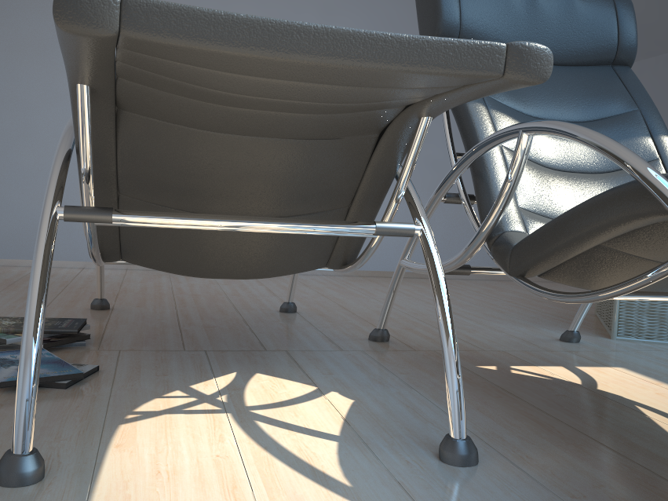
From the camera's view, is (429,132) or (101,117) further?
(429,132)

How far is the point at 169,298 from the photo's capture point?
3184 millimetres

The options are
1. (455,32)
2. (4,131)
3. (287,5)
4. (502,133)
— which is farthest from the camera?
(287,5)

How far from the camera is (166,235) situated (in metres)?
1.68

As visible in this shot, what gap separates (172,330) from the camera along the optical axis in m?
2.41

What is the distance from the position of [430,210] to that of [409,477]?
0.97 metres

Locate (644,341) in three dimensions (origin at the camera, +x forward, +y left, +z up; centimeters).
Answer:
(270, -120, -35)

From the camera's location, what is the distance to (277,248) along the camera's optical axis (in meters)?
1.77

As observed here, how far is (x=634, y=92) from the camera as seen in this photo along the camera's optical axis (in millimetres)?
2194

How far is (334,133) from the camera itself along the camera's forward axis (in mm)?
1407

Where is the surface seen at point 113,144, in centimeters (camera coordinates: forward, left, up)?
(144, 46, 22)

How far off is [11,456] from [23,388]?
0.11m

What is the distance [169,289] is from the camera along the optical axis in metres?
3.48

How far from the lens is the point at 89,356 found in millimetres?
1964

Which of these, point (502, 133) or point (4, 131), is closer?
point (502, 133)

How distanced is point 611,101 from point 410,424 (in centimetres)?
127

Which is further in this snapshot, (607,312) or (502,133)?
(607,312)

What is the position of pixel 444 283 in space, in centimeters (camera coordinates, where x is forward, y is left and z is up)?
(142, -23, -7)

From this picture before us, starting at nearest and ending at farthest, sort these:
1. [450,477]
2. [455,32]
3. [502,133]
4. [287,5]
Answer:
[450,477] < [502,133] < [455,32] < [287,5]

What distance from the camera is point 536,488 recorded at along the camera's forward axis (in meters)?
1.20

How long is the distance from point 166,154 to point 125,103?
16 cm

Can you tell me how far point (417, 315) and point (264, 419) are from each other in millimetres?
1679

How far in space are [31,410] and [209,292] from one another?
232 centimetres
